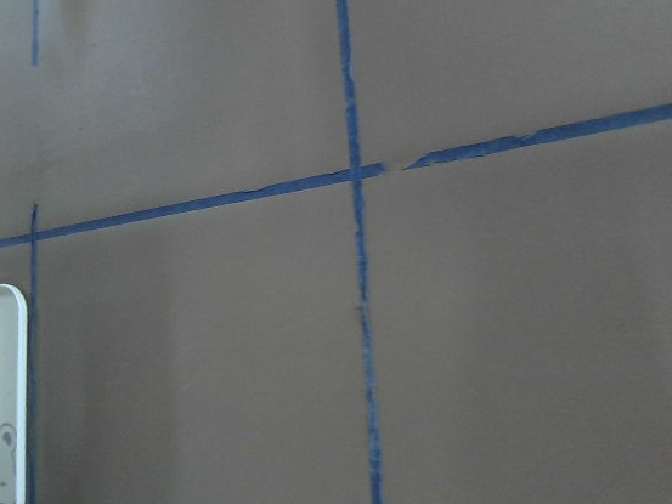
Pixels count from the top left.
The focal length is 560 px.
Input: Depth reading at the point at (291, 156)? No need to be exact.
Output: 487 millimetres
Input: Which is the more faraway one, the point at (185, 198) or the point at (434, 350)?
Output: the point at (185, 198)
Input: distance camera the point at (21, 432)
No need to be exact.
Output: 606 millimetres
